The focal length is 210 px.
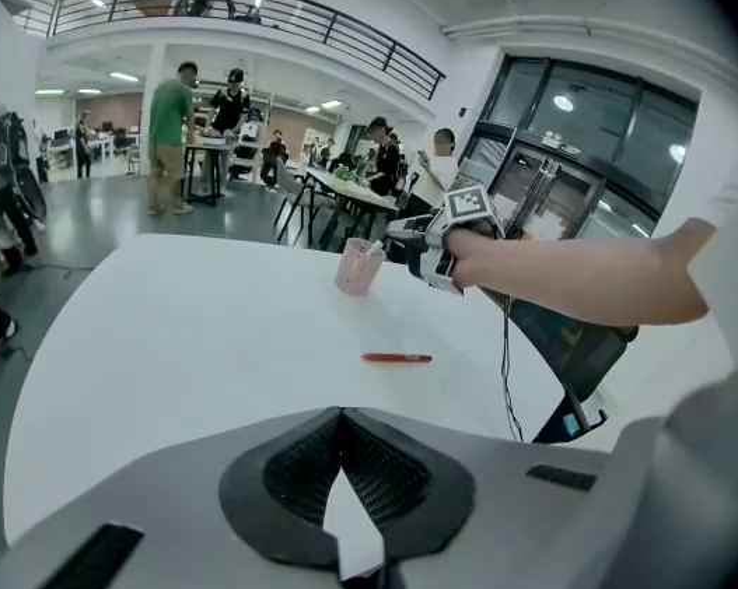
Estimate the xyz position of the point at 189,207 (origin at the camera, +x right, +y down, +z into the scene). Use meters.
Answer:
(-2.103, -1.083, 1.916)

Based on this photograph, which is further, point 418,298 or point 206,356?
point 418,298

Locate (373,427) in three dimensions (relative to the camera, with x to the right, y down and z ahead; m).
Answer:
(0.003, 0.057, 0.083)

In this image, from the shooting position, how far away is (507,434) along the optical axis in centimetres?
32.2

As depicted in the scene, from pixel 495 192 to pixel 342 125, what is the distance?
4100 millimetres

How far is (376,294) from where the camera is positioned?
510 millimetres

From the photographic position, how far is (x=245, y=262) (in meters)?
0.402

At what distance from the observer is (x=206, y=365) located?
0.209 m

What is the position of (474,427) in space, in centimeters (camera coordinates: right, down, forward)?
(18.3, 22.0, 30.9)

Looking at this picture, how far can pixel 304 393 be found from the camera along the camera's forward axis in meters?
0.245

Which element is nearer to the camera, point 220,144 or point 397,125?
point 220,144

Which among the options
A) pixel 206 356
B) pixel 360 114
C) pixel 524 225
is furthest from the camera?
pixel 360 114

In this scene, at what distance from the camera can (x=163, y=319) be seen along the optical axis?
220mm

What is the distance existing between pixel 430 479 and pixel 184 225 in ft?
8.467

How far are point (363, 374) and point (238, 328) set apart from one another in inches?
7.91

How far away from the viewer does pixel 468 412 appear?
33.2 centimetres

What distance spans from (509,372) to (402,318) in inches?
12.65

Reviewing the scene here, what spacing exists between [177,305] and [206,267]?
0.373ft

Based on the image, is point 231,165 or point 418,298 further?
point 231,165

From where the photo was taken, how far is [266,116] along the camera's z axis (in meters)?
2.900

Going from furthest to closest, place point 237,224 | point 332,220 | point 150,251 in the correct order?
point 237,224 → point 332,220 → point 150,251

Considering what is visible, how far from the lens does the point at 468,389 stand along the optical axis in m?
0.379

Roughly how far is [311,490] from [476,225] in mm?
347
